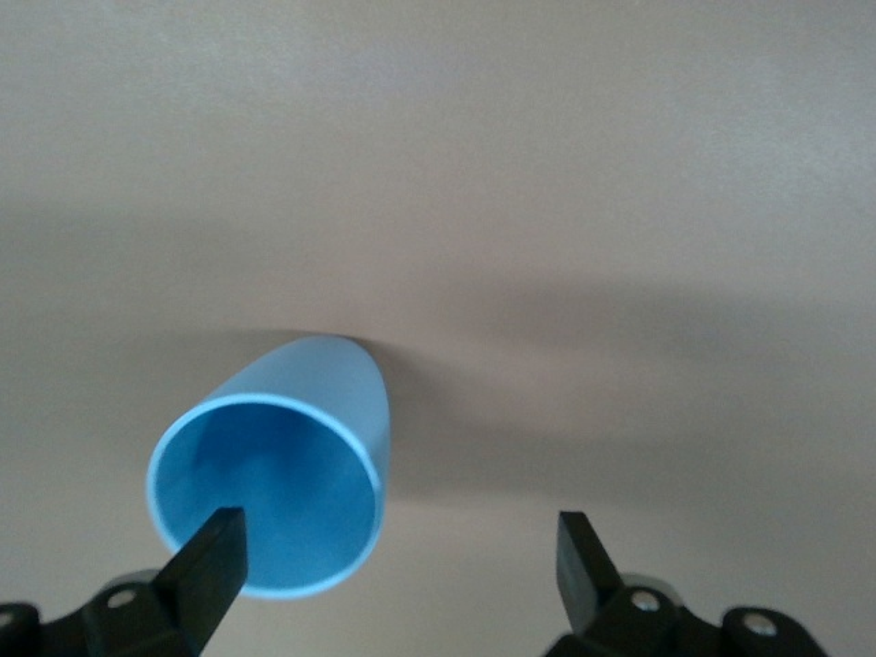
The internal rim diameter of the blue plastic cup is 73 mm.
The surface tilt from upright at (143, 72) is 90 degrees.
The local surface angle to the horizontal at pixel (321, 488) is 84 degrees.
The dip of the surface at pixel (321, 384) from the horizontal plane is 84 degrees.
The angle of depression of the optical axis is 73 degrees.
